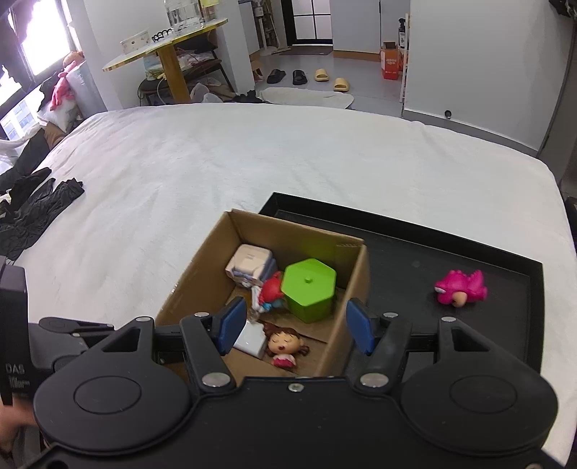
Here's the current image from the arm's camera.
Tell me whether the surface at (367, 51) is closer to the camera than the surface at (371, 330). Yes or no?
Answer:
No.
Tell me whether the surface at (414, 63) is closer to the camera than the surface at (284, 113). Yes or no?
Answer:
No.
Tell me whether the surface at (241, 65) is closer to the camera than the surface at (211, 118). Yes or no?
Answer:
No.
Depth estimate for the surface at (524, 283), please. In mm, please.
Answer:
274 mm.
